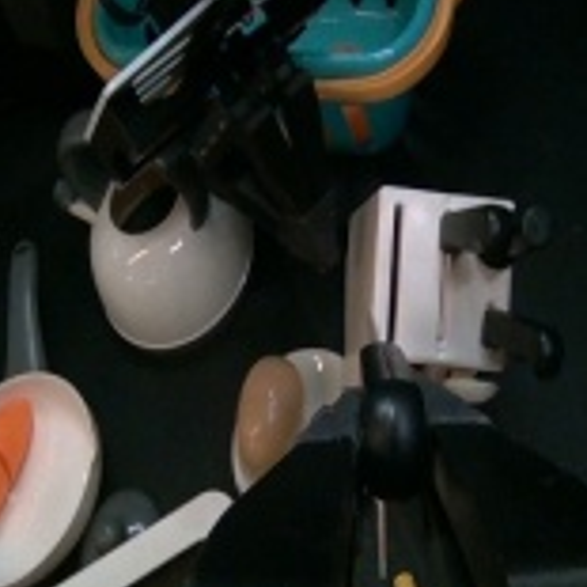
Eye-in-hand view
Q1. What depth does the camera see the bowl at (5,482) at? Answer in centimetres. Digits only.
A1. 41.5

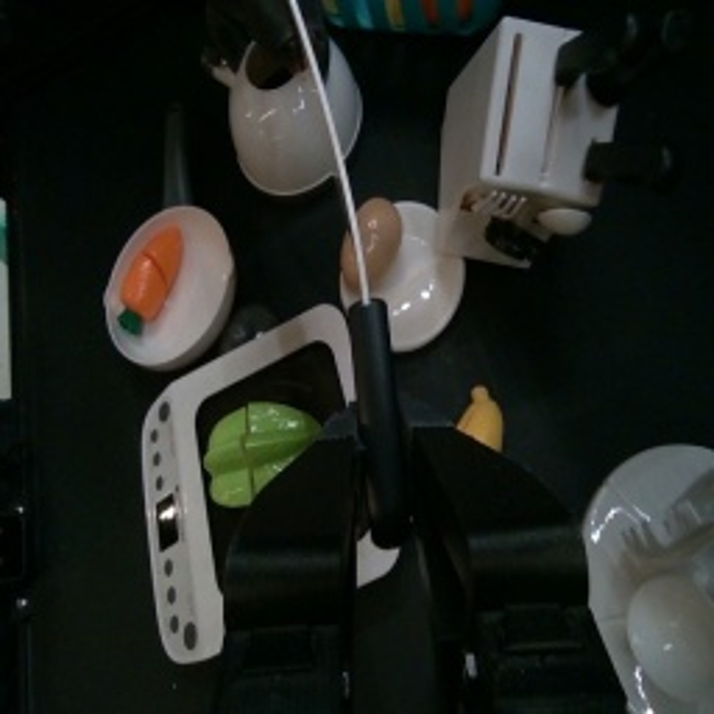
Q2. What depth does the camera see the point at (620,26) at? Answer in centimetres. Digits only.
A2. 17.6

